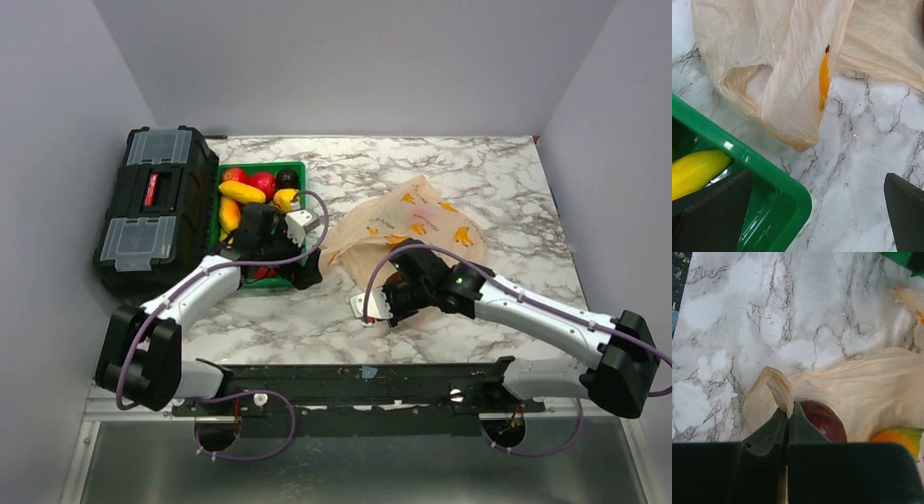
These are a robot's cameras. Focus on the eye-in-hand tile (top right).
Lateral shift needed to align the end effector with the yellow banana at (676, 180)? Left: 10.3 cm.
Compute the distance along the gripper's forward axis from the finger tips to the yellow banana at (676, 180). 1.3 cm.
